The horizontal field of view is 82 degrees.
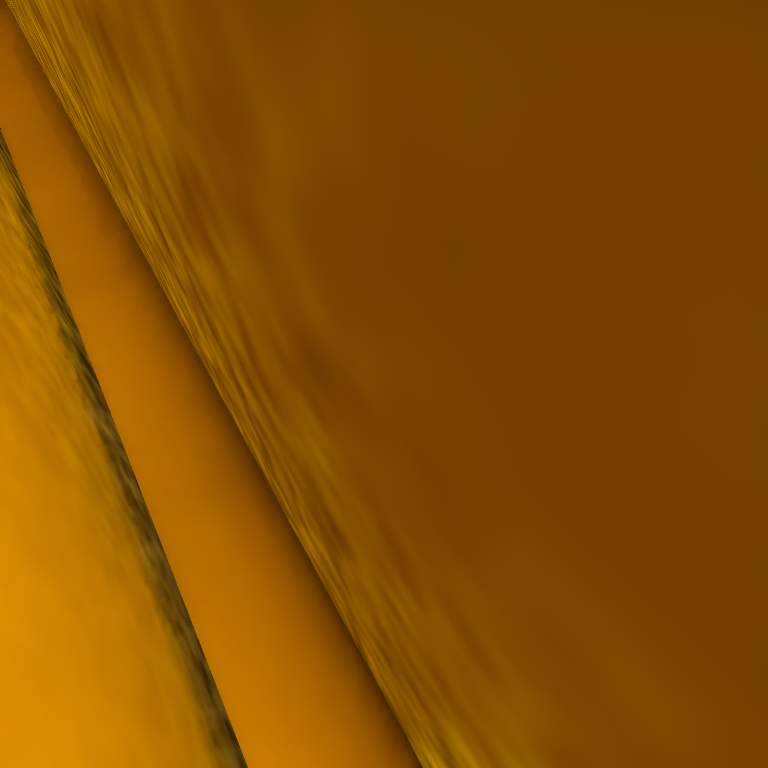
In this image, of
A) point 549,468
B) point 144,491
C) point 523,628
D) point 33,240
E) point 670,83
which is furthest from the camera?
point 33,240

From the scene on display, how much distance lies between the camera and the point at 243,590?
0.62 meters

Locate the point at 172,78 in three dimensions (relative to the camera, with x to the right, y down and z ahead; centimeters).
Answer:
(-8.9, -12.8, 18.5)

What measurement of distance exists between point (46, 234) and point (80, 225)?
0.230 ft

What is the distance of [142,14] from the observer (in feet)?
0.60

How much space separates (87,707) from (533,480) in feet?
1.28

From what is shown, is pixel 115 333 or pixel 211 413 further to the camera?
pixel 115 333

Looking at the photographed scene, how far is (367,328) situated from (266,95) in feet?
0.22

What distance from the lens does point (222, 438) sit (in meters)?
0.74

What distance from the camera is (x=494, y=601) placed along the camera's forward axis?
0.13 meters

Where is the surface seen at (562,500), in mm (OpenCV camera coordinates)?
(33, 22, 82)

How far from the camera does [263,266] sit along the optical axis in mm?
189

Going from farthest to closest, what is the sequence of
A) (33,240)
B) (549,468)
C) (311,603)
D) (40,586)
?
(33,240) > (311,603) > (40,586) > (549,468)

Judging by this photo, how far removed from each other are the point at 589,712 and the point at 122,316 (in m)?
0.98

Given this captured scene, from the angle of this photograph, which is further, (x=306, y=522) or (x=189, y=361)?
(x=189, y=361)

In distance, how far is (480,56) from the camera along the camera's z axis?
0.06 m

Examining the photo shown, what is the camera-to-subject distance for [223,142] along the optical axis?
163 mm

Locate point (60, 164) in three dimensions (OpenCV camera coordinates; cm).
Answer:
(-83.5, -56.7, 113.7)

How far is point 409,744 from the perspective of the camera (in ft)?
1.77

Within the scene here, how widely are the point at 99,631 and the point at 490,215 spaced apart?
485 mm

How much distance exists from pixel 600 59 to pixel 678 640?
0.276 ft

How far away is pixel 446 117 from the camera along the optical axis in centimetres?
6.7

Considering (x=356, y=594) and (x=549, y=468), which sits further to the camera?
(x=356, y=594)
